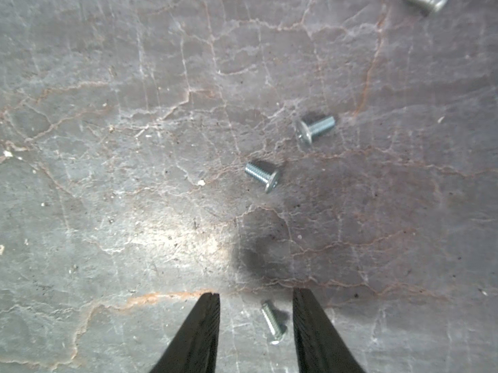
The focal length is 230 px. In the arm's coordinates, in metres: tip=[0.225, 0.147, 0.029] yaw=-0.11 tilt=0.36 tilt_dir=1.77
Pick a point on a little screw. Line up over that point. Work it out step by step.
Little screw: pixel (277, 331)
Going straight down, the gripper lands at: (262, 279)
Gap right in the picture ≈ 0.009 m
Gap up in the picture ≈ -0.026 m
Picture right, in the arm's axes = (cos(yaw), sin(yaw)) = (cos(-0.11), sin(-0.11)) = (0.994, -0.110)
Picture up, in the arm's axes = (-sin(yaw), cos(yaw)) = (0.110, 0.994)
Move = gap right × picture right + gap up × picture up = 0.009 × (0.994, -0.110) + (-0.026) × (0.110, 0.994) = (0.006, -0.027) m
Target = tip + move = (0.225, 0.147) + (0.006, -0.027) = (0.231, 0.120) m
Length of the move = √(0.006² + (-0.027)²) = 0.028 m
Lined up to begin with (within 0.02 m)? 0.028 ≥ 0.02, so no
